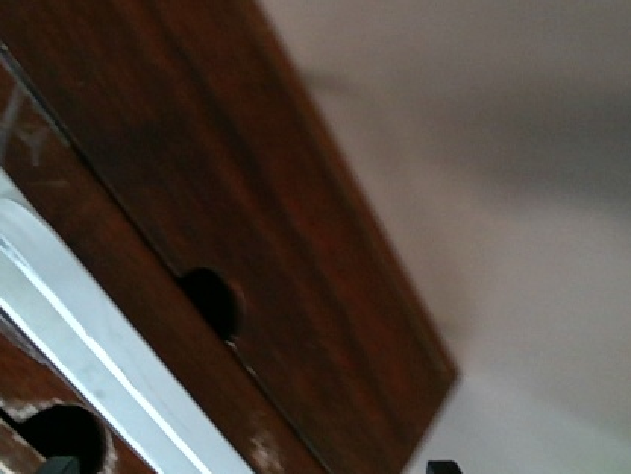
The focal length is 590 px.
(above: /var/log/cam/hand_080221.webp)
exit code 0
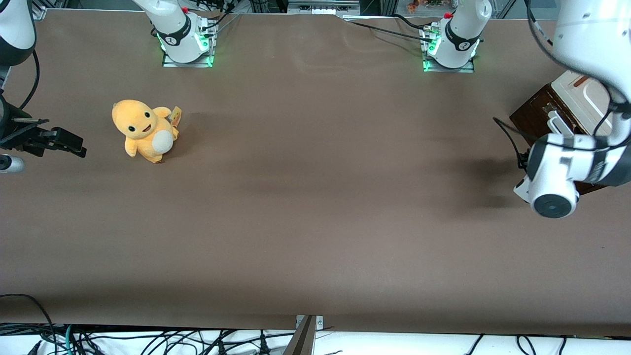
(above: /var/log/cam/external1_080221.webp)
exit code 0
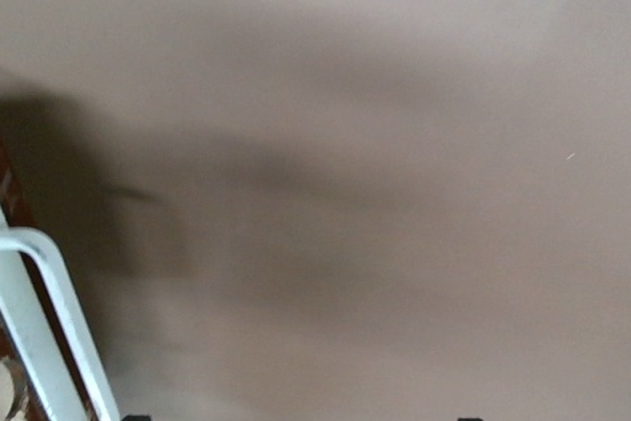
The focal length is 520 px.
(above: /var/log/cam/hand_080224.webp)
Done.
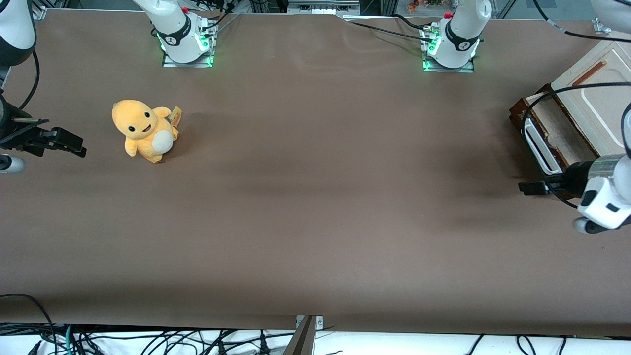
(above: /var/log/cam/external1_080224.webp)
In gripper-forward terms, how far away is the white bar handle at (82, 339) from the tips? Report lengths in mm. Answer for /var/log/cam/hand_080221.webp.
51 millimeters.
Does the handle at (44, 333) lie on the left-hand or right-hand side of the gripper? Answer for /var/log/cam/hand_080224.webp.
Left.
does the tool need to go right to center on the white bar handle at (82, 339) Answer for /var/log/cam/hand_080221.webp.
No.
